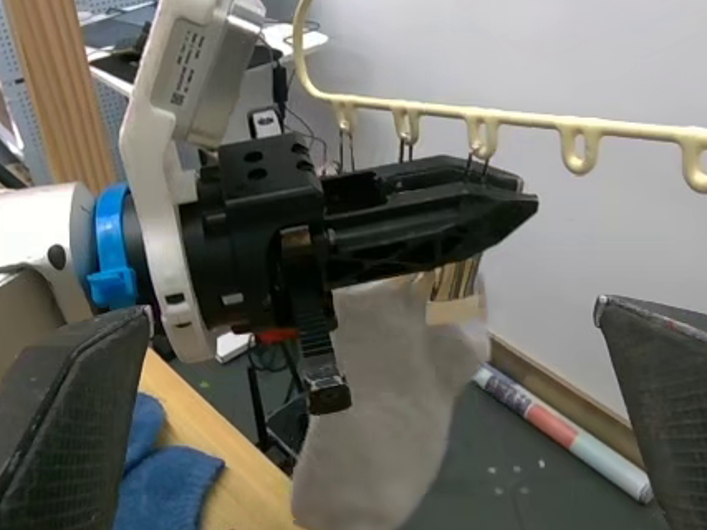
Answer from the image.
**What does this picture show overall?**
A white robot arm with a black gripper reaches toward a cream plastic hanging rail, with a pale grey piece of fabric hanging below it.

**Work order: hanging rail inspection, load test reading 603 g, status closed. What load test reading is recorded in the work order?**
The recorded load test reading is 603 g.

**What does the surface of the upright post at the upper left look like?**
It has light brown wood grain running along its length.

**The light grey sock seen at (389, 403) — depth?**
The distance between the lens and the light grey sock seen at (389, 403) is 0.290 metres.

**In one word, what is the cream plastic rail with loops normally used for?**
Hanging

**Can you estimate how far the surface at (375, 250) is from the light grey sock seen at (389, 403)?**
The actual distance between the light grey sock seen at (389, 403) and the surface at (375, 250) is close to 0.116 metres.

